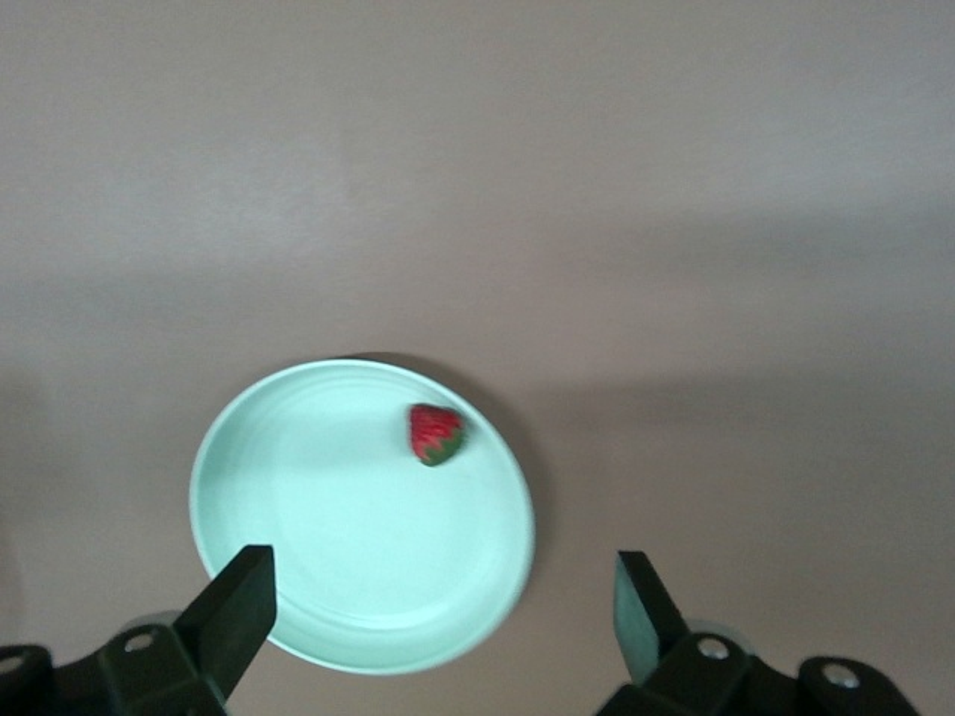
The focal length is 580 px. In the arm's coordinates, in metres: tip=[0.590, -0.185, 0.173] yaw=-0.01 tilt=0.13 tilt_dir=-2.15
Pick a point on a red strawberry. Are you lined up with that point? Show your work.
Red strawberry: at (436, 425)
Spot straight below the gripper: (481, 426)
Offset right in the image ≈ -0.024 m
Offset up in the image ≈ 0.001 m
Image right, in the arm's axes = (cos(yaw), sin(yaw)) = (cos(-0.01), sin(-0.01)) = (1.000, -0.010)
Image up, in the arm's axes = (-sin(yaw), cos(yaw)) = (0.010, 1.000)
Move = offset right × image right + offset up × image up = -0.024 × (1.000, -0.010) + 0.001 × (0.010, 1.000) = (-0.024, 0.001) m
New position = tip + move = (0.590, -0.185) + (-0.024, 0.001) = (0.566, -0.184) m
Length of the move = √((-0.024)² + 0.001²) = 0.024 m
Lined up (within 0.02 m)? 0.024 ≥ 0.02, so no
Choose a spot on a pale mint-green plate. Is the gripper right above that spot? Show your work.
Pale mint-green plate: at (403, 555)
Spot straight below the gripper: (481, 426)
Offset right in the image ≈ -0.052 m
Offset up in the image ≈ -0.091 m
Image right, in the arm's axes = (cos(yaw), sin(yaw)) = (cos(-0.01), sin(-0.01)) = (1.000, -0.010)
Image up, in the arm's axes = (-sin(yaw), cos(yaw)) = (0.010, 1.000)
Move = offset right × image right + offset up × image up = -0.052 × (1.000, -0.010) + (-0.091) × (0.010, 1.000) = (-0.053, -0.090) m
New position = tip + move = (0.590, -0.185) + (-0.053, -0.090) = (0.537, -0.275) m
Length of the move = √((-0.053)² + (-0.090)²) = 0.104 m
Lined up (within 0.02 m)? 0.104 ≥ 0.02, so no
